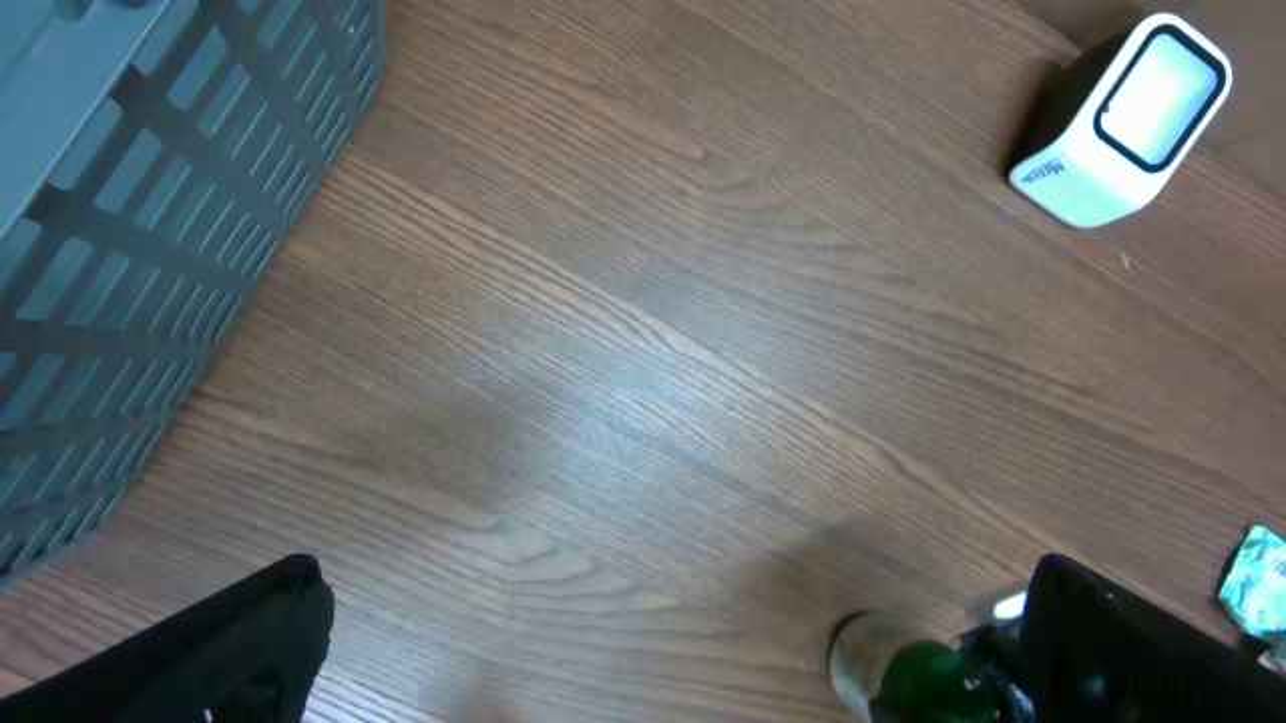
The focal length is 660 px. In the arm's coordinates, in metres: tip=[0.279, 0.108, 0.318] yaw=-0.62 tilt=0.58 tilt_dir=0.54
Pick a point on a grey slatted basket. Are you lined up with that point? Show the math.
Grey slatted basket: pixel (185, 103)
Going straight down, the gripper lands at: (512, 451)
Error right in the image ≈ -0.110 m
Error up in the image ≈ 0.117 m
Image right, in the arm's axes = (cos(yaw), sin(yaw)) = (cos(-0.62), sin(-0.62)) = (0.814, -0.581)
Image up, in the arm's axes = (-sin(yaw), cos(yaw)) = (0.581, 0.814)
Move = error right × image right + error up × image up = -0.110 × (0.814, -0.581) + 0.117 × (0.581, 0.814) = (-0.022, 0.159) m
Target = tip + move = (0.279, 0.108) + (-0.022, 0.159) = (0.257, 0.267) m
Length of the move = √((-0.022)² + 0.159²) = 0.161 m
Lined up (within 0.02 m)? 0.161 ≥ 0.02, so no
